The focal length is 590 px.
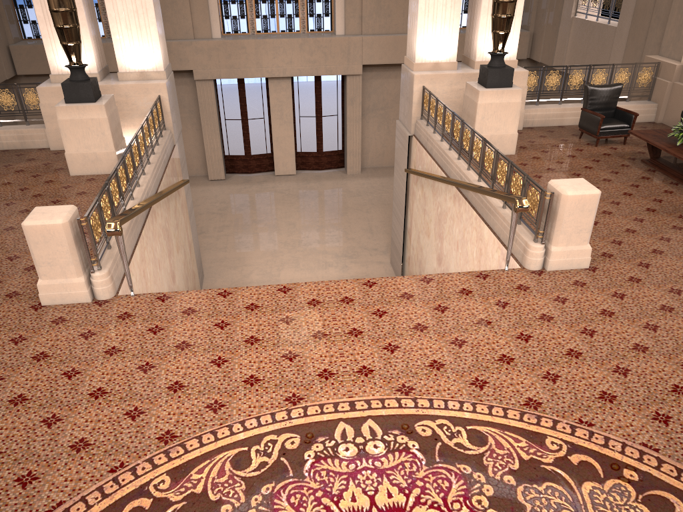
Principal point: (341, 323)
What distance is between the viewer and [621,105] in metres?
10.4

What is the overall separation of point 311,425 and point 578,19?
13835 millimetres

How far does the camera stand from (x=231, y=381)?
14.7ft

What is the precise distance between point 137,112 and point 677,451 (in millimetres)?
8799

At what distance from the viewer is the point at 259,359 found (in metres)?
4.70

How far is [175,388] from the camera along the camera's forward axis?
14.5 ft

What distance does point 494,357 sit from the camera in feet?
15.4

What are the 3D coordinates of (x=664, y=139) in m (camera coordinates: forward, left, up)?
(8.18, -4.50, 2.56)

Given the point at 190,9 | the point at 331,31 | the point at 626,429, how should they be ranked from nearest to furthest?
the point at 626,429, the point at 190,9, the point at 331,31

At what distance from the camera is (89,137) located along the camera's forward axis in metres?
8.20

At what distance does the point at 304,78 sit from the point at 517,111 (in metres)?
8.95

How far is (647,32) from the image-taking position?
37.2 feet

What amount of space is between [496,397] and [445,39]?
292 inches

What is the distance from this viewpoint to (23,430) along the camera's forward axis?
159 inches

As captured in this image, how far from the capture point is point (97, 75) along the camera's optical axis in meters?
9.22

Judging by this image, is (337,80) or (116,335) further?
(337,80)

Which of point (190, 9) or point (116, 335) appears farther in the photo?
point (190, 9)

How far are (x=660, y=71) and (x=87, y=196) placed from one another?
983 centimetres

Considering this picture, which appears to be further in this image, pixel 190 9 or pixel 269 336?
pixel 190 9

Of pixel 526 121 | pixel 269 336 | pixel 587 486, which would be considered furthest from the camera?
pixel 526 121

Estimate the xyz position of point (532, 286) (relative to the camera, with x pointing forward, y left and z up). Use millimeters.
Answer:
(5655, -1839, 357)

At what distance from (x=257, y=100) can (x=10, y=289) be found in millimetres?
12127

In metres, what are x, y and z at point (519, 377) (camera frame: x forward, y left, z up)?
(4.48, -1.36, -0.41)
